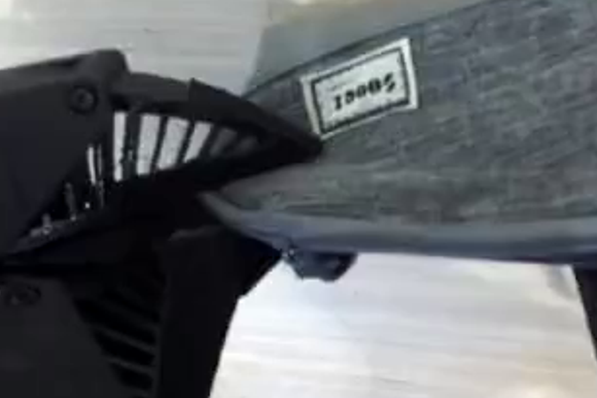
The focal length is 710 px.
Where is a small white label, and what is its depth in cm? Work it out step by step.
Location: (364, 88)
Edge pixels: (352, 60), (372, 119)
Apparent size = √((372 - 352)² + (119 - 60)²) = 62 px
Physical size ≈ 1.9 cm
Distance from the camera = focal length · physical size / apparent size = 710 · 1.9 / 62 = 21.8 cm
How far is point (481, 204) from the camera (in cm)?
16.6
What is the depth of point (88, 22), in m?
0.26
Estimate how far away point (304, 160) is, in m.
0.21
